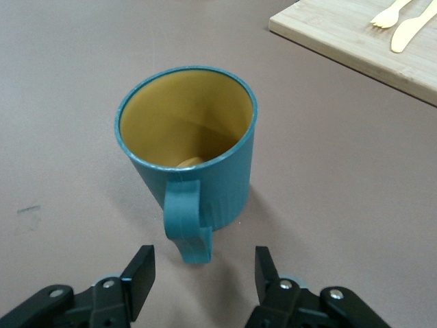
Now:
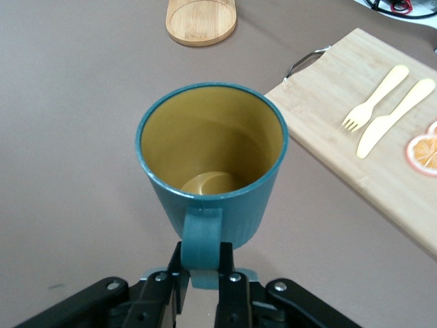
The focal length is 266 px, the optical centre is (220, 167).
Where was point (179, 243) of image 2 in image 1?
on the gripper
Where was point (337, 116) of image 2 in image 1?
[359, 24]
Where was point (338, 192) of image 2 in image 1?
[376, 90]
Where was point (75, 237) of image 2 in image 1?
[57, 155]
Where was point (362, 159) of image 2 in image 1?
[399, 53]
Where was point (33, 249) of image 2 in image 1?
[1, 171]
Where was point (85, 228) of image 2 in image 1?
[72, 145]
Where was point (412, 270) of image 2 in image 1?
out of view
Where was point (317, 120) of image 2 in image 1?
[338, 28]
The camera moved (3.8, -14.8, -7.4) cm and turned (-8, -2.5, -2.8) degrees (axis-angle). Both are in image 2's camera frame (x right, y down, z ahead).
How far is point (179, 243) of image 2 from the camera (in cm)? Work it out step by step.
Same point in image 1: it moves with the camera, so can't triangulate
Depth by eye ~ 15.3 cm
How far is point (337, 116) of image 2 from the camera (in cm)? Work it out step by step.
Same point in image 1: (359, 24)
Lens distortion: small
Corrected for the turn = (359, 24) rotated by (8, 2.5, 2.8) degrees = (397, -24)
Shift in y = -24 - 116 = -140 px
Pixels from centre = -24 - 167 = -191 px
Depth = (focal length * move down - pixels from centre * move ahead) / shift = (266 * (-14.8) - (-191) * (-7.4)) / (-140) = (-3936.8 - 1413.4) / (-140) = -5350.2 / (-140) = 38.2 cm
